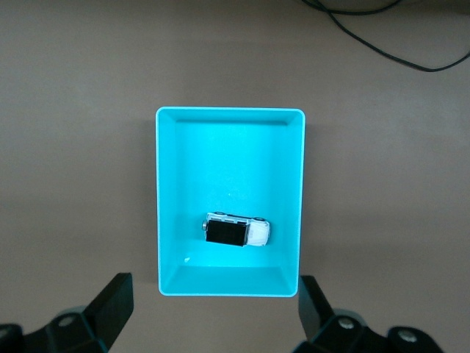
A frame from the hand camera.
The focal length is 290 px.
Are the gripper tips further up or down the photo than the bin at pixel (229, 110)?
Down
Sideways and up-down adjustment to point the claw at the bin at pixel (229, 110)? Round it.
Right 0.00 m, then up 0.13 m
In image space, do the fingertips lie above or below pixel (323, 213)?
Below
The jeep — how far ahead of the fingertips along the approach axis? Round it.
0.33 m
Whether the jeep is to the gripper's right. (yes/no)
Yes
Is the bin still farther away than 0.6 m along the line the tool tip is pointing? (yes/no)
No
